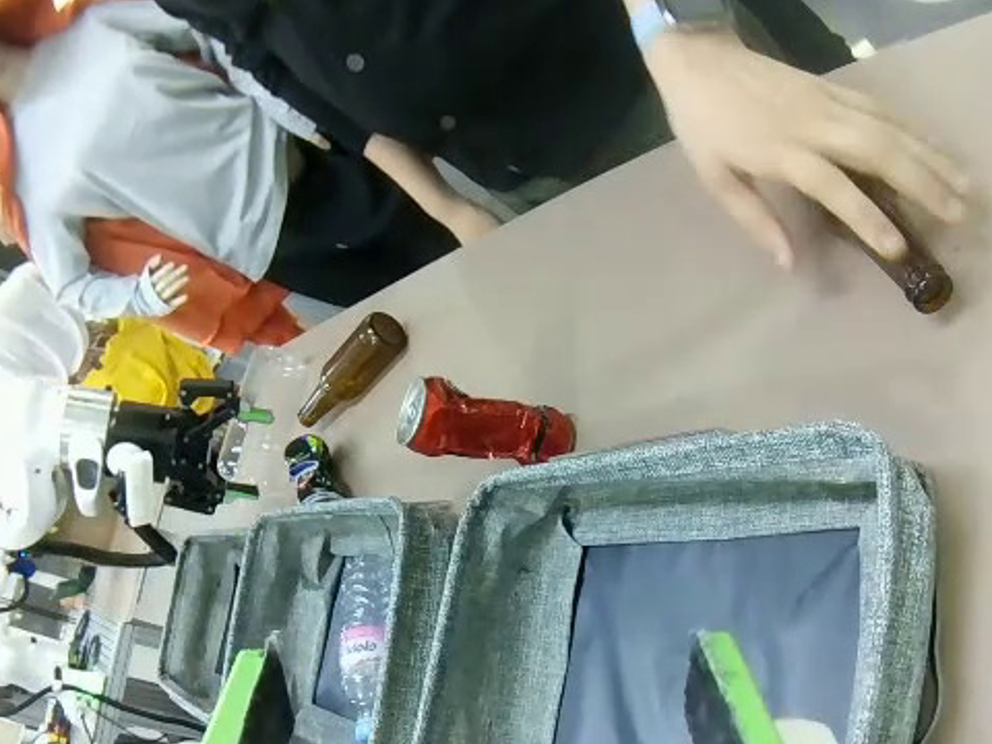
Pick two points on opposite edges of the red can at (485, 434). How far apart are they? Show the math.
Real size ~ 4.4 cm
Endpoints: (479, 458), (495, 398)
Size in pixels = sqrt((495 - 479)**2 + (458 - 398)**2) = 62 px
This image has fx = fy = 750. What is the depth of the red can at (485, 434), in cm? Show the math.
Depth = focal length * real size / size in pixels = 750 * 4.4 / 62 = 53.2 cm
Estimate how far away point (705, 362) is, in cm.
47.7
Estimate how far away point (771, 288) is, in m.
0.449
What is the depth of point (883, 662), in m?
0.250
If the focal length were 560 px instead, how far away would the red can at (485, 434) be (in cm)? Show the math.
Depth = focal length * real size / size in pixels = 560 * 4.4 / 62 = 39.7 cm
